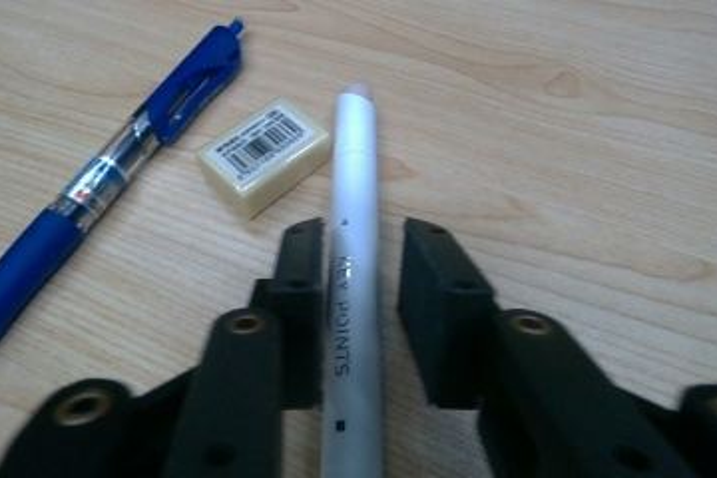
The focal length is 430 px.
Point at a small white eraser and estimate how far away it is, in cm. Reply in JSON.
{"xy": [263, 156], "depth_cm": 11.9}
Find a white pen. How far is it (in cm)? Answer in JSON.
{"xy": [351, 453], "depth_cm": 8.4}
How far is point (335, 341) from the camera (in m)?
0.082
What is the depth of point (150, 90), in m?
0.151
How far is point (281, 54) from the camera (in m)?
0.160
